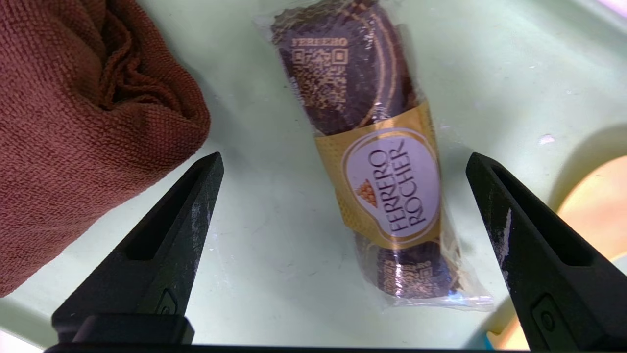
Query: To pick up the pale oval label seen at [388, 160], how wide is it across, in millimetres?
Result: 27 millimetres
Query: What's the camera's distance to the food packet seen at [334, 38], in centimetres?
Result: 9.0 centimetres
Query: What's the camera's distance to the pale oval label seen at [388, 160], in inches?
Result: 3.8 inches
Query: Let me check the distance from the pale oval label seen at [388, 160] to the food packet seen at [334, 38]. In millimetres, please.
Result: 38 millimetres
